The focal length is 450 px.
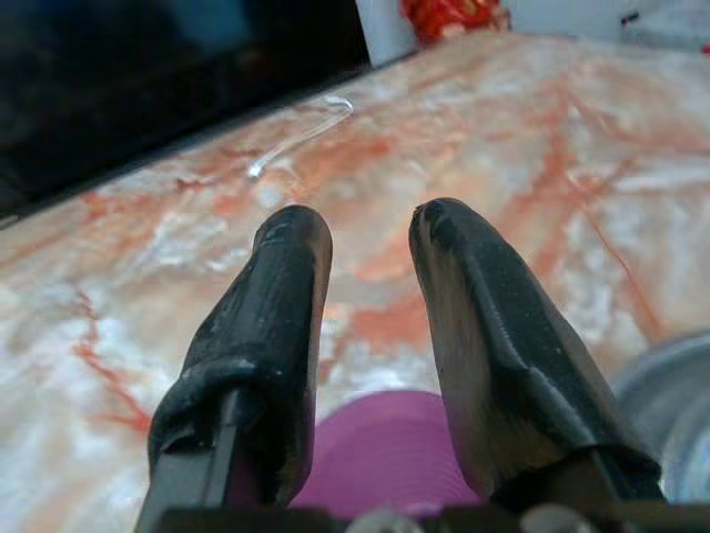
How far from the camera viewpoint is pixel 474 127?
501mm

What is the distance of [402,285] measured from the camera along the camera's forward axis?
12.52 inches

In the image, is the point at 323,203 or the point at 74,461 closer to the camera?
the point at 74,461

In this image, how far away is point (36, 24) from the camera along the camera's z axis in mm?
852

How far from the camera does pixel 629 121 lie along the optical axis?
0.432m

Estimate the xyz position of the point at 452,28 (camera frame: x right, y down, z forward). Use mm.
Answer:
(243, -586, 1112)

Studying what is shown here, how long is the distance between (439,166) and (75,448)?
37.4cm

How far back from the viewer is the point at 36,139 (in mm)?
927

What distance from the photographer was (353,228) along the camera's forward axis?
15.55 inches

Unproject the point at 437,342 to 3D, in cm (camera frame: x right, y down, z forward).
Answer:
(1.7, 1.6, 9.0)

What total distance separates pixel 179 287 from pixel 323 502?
28.7 cm

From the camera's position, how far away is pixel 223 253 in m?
0.419

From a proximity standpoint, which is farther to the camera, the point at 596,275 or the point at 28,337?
the point at 28,337

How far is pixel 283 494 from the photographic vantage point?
2.72 inches

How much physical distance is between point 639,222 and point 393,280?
18.0 cm

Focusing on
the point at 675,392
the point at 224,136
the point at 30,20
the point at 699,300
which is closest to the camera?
the point at 675,392

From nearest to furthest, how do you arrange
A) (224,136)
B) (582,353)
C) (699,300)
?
(582,353) → (699,300) → (224,136)

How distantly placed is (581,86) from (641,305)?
0.366m

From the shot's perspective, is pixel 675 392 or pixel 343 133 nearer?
pixel 675 392

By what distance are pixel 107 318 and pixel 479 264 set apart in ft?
1.290

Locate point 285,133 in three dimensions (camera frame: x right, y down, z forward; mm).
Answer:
(-98, -184, 637)

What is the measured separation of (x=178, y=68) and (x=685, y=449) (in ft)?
3.517

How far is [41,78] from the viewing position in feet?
2.910
